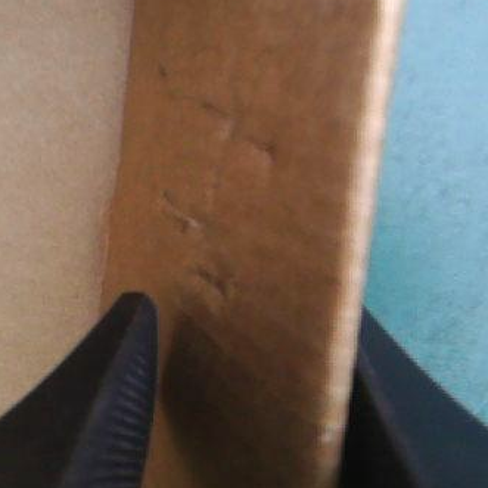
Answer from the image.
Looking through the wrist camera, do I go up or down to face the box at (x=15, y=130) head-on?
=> Up
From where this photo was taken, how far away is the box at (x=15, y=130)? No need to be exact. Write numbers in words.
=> Nineteen centimetres
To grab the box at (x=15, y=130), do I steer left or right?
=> Left
